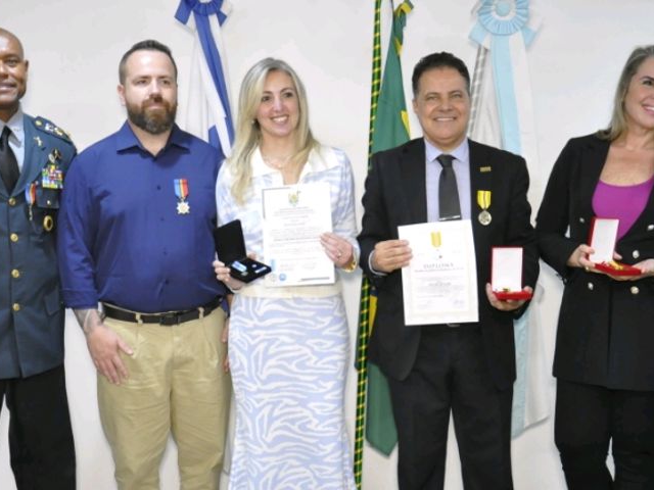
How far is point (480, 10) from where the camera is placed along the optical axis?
10.8 feet

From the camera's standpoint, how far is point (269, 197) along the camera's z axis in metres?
2.46

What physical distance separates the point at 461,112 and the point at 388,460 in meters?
2.18

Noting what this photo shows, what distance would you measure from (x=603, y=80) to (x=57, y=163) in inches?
108

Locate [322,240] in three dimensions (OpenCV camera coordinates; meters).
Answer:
(-0.02, -0.02, 2.46)

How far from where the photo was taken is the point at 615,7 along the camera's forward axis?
344cm

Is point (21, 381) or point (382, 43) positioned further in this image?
point (382, 43)

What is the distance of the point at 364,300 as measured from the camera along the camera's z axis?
10.0ft

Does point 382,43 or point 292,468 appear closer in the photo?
point 292,468

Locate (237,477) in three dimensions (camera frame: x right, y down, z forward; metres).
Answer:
(-0.37, 0.95, 2.61)

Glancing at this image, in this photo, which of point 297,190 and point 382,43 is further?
point 382,43

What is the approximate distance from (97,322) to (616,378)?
197 cm

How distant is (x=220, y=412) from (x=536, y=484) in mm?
2016

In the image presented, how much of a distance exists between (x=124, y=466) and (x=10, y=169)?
1254mm

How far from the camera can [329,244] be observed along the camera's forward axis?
2442 millimetres

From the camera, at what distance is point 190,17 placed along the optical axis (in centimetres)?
339

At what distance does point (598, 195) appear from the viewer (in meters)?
2.48

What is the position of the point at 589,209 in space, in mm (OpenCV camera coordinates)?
(994, -134, 2483)

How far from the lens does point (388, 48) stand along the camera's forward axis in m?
3.25

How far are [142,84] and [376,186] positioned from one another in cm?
103

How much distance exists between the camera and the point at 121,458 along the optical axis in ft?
8.45
